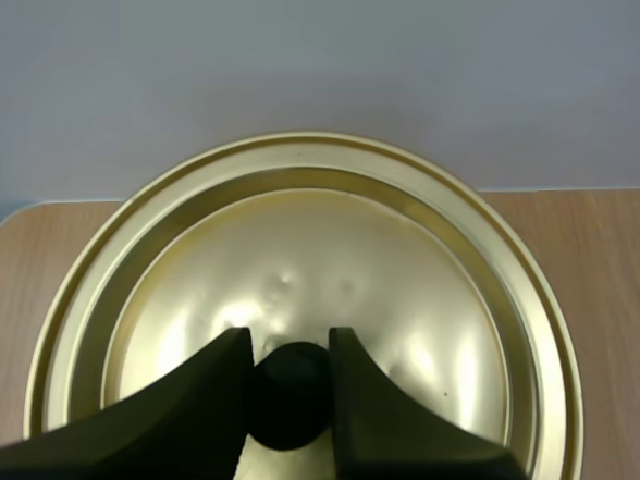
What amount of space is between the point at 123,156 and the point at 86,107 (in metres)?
0.051

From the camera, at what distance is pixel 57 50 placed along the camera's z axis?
160mm

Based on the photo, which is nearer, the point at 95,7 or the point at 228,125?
the point at 95,7

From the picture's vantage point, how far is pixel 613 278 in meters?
0.234

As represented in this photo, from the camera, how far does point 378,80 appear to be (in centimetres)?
16.7

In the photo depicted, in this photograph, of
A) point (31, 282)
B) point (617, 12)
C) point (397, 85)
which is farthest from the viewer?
point (31, 282)

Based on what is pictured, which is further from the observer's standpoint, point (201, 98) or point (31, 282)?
point (31, 282)

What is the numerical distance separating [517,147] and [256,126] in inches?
5.22

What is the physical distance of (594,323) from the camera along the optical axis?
0.229m

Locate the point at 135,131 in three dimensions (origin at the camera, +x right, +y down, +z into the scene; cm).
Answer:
(-9.3, -5.5, 21.7)

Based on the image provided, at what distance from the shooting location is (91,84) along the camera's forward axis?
18.0 centimetres

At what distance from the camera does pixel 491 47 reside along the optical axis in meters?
0.145

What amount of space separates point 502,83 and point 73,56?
0.166m

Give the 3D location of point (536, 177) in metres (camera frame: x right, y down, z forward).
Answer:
(0.128, -0.037, 0.245)

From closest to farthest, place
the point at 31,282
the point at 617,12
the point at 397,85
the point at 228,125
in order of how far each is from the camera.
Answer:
the point at 617,12 < the point at 397,85 < the point at 228,125 < the point at 31,282

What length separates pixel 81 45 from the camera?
15.7 centimetres

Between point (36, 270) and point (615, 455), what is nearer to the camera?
point (615, 455)

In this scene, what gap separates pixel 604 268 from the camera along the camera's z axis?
0.776 ft

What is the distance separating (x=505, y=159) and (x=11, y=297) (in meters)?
0.343

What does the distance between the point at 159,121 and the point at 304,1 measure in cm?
10.6

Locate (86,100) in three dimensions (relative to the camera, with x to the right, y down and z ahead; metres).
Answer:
(-0.105, -0.063, 0.192)

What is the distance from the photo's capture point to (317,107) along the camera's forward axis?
0.616 feet

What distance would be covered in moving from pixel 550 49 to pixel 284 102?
10.5 cm
